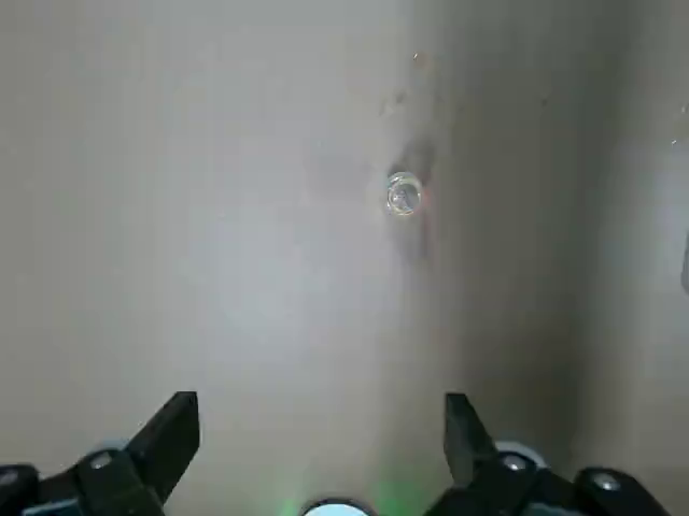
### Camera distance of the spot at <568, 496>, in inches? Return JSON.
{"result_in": 3.7}

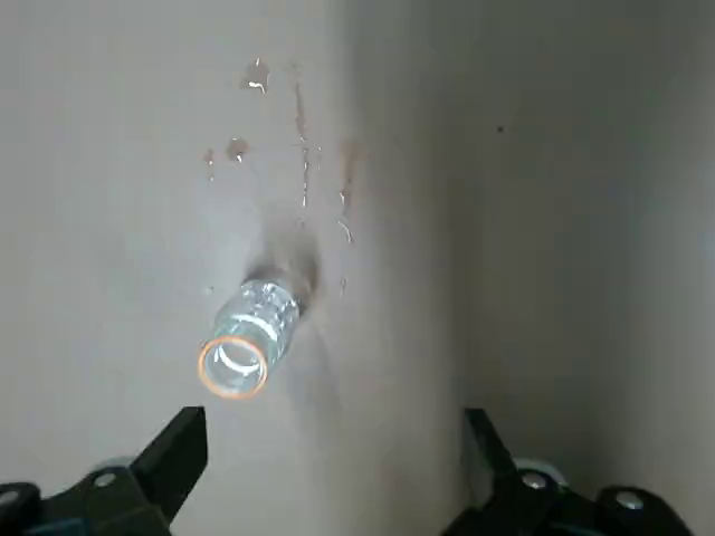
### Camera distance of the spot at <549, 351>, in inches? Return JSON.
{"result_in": 14.0}

